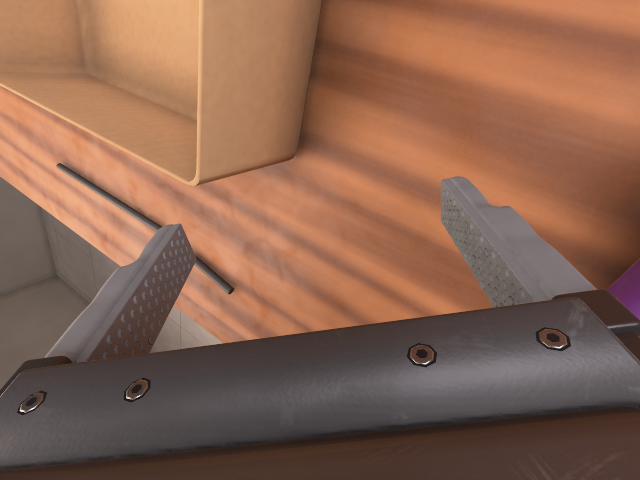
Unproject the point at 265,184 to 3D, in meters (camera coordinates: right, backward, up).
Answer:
(-0.043, -0.278, 0.044)

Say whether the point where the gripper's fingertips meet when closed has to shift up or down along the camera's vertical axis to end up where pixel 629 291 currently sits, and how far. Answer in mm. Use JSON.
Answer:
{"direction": "down", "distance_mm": 29}

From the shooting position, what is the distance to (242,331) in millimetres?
366

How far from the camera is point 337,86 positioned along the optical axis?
0.715ft

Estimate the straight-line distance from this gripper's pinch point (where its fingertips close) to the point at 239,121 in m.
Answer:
0.08

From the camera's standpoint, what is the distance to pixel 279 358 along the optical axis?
0.206 ft

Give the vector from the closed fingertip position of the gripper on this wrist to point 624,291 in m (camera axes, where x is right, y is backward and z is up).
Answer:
(0.133, 0.005, -0.030)

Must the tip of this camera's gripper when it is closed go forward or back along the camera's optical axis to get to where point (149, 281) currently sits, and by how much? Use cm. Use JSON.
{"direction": "back", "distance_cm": 3.1}

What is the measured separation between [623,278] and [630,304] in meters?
0.02

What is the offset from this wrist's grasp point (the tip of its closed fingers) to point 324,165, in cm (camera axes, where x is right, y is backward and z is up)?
(0.7, -9.0, 4.4)

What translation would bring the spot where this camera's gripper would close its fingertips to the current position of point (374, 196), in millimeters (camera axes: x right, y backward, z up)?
(40, -78, 21)

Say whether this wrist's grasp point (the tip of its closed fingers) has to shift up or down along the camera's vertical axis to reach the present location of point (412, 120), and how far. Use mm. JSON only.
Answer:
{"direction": "up", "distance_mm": 61}

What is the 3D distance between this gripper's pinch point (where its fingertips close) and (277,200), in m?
0.13

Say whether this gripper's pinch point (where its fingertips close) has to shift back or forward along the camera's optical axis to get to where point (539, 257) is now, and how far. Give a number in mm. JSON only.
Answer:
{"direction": "back", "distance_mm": 62}

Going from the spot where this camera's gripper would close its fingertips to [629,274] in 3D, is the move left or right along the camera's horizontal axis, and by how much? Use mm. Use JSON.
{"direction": "right", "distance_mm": 139}

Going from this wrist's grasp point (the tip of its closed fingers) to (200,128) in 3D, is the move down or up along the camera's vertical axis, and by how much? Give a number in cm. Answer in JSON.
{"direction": "up", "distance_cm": 4.6}

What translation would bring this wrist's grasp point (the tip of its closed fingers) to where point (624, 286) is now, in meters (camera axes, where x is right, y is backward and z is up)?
(0.135, 0.002, -0.028)

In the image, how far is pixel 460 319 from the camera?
63 millimetres
